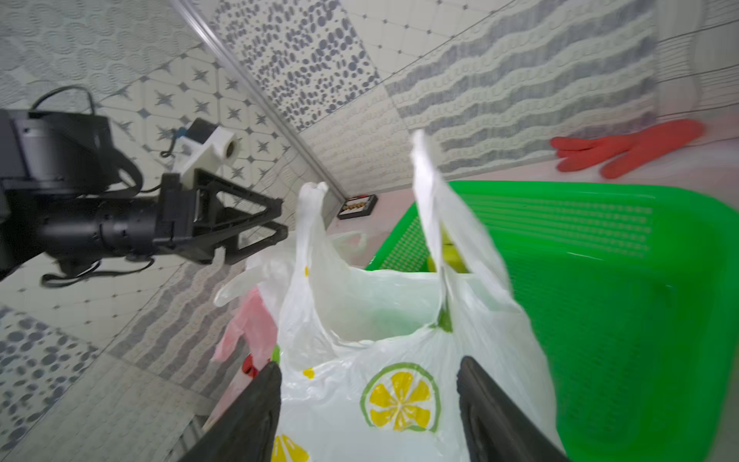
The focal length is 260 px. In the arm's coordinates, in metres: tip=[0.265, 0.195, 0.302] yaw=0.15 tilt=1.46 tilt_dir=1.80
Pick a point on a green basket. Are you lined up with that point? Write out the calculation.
Green basket: pixel (622, 257)
Going straight down, the gripper lands: below the picture
Offset right in the picture ≈ 0.194 m
Offset up in the picture ≈ 0.187 m
Picture right, in the arm's axes = (cos(yaw), sin(yaw)) = (cos(0.15), sin(0.15)) = (0.989, 0.149)
Picture up, in the arm's axes = (-sin(yaw), cos(yaw)) = (-0.149, 0.989)
Move = offset right × picture right + offset up × picture up = 0.194 × (0.989, 0.149) + 0.187 × (-0.149, 0.989) = (0.164, 0.214) m
Goal = tip + move = (0.265, 0.195) + (0.164, 0.214) = (0.429, 0.409) m
Length of the move = √(0.164² + 0.214²) = 0.270 m
Lined up (within 0.02 m)? 0.270 ≥ 0.02, so no
